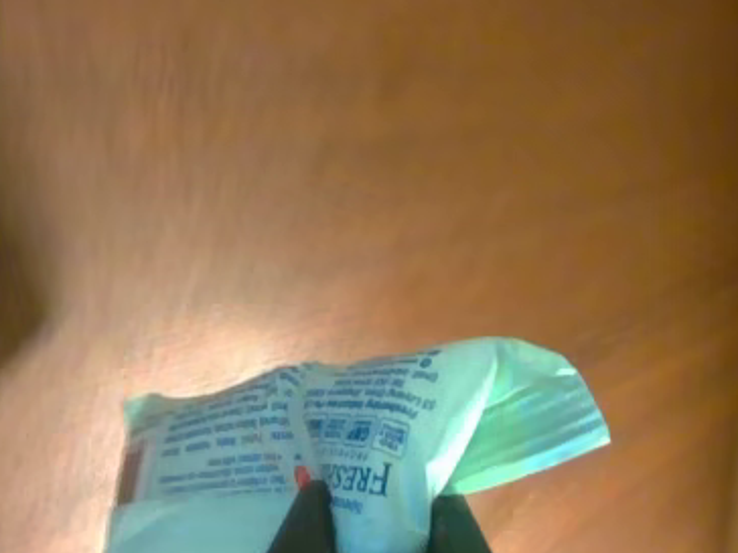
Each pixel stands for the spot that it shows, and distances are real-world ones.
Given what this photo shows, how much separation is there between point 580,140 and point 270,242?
16.5 cm

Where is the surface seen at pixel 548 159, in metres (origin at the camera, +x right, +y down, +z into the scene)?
(0.080, -0.052, 0.290)

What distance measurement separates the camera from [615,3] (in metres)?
0.299

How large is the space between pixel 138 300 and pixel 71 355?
0.023 metres

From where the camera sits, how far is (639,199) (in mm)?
341

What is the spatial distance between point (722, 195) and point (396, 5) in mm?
272

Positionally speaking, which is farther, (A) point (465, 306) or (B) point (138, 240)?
(A) point (465, 306)

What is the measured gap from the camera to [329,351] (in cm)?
23.5

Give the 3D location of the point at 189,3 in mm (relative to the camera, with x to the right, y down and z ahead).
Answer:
(-50, -76, 183)

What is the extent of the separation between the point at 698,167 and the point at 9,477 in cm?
36.6

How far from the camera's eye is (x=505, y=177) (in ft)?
0.903

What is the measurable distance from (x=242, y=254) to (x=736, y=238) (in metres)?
0.350

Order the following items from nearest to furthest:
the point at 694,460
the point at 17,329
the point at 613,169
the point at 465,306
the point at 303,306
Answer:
1. the point at 17,329
2. the point at 303,306
3. the point at 465,306
4. the point at 613,169
5. the point at 694,460

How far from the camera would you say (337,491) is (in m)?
0.084

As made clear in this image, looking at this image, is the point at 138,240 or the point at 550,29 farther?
the point at 550,29

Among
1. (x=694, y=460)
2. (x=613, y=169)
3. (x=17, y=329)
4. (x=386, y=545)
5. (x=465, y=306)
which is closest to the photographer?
(x=386, y=545)

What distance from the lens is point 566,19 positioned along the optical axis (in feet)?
0.920

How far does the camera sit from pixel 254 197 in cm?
20.6

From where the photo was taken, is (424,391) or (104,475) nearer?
(424,391)

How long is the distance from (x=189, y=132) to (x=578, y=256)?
7.94 inches

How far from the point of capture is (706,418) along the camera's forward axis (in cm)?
44.2

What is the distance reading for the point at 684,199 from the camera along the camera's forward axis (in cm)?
36.9

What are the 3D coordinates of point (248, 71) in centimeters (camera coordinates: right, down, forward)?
(-3.6, -6.1, 19.8)
